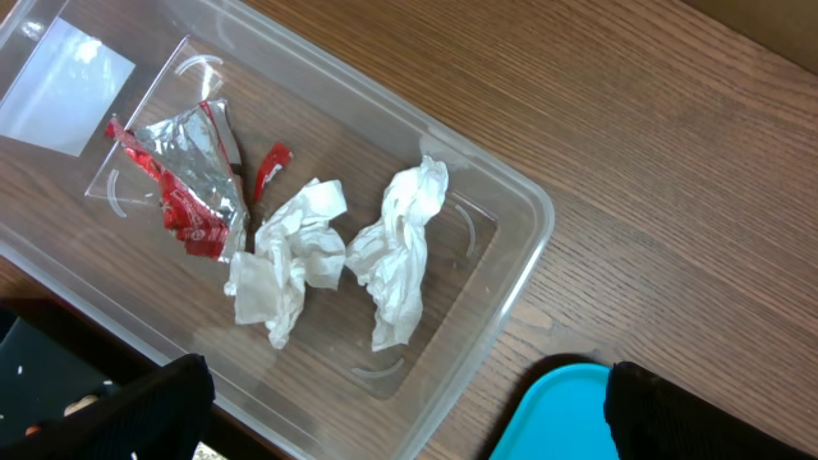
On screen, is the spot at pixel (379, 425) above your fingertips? Nope.
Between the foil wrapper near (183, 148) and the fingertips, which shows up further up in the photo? The foil wrapper near (183, 148) is further up in the photo.
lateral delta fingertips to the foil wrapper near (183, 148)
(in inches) 6.7 inches to the left, roughly.
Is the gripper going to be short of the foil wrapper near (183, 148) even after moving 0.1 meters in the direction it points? Yep.
